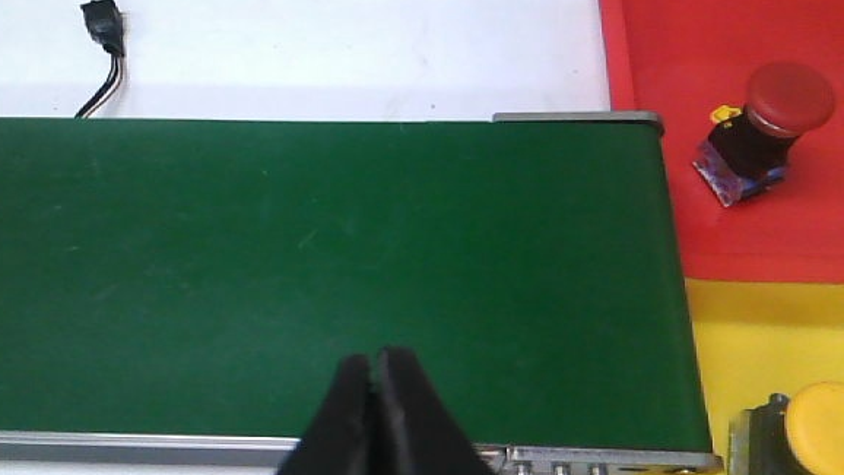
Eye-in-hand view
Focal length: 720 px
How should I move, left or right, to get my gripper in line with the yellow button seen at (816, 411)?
Right
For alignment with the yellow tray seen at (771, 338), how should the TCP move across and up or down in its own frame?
19.1cm right; 11.1cm down
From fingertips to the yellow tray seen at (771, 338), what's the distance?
30.8cm
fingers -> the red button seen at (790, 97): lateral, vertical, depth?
18.6cm right; 0.4cm up; 23.1cm forward
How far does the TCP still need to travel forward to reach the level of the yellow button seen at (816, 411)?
12.8cm
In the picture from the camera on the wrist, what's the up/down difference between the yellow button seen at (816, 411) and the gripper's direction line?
9.2cm down
